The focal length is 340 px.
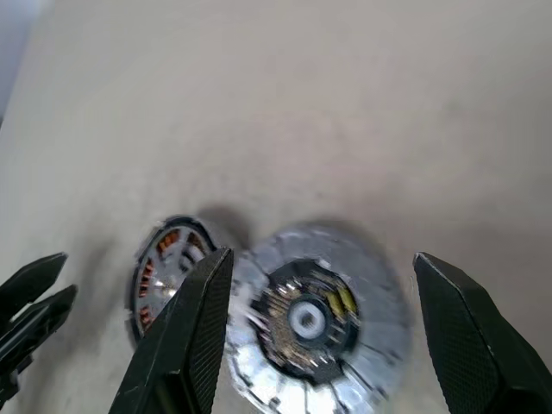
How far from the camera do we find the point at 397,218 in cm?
14.0

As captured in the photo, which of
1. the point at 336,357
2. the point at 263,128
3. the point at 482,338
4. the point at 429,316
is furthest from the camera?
the point at 263,128

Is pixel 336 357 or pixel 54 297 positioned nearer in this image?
pixel 336 357

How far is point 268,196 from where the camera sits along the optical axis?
186 mm

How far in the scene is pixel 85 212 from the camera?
0.306 meters

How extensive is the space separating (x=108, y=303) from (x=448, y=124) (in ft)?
0.797

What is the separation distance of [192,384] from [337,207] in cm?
10.7

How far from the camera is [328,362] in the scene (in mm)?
132

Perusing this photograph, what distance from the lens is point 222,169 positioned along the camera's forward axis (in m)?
0.216

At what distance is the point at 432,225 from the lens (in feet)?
0.433

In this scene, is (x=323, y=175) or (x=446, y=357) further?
(x=323, y=175)

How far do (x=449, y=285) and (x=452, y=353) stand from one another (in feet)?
0.052

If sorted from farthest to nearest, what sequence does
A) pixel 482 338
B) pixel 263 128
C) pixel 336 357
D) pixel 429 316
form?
pixel 263 128
pixel 336 357
pixel 429 316
pixel 482 338

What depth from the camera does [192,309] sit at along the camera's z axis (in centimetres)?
7.5

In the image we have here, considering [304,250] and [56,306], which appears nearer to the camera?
[304,250]

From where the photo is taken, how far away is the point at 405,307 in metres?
0.126

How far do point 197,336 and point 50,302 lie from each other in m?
0.242

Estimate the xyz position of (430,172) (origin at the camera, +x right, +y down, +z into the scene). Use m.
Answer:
(0.066, -0.015, 0.141)

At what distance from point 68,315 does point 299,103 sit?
235 millimetres

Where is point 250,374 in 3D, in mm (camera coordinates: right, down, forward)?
(-9, 73, 149)

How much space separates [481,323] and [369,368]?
2.49 inches

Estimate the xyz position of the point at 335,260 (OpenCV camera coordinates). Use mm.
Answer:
(28, 22, 145)

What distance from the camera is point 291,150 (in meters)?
0.188
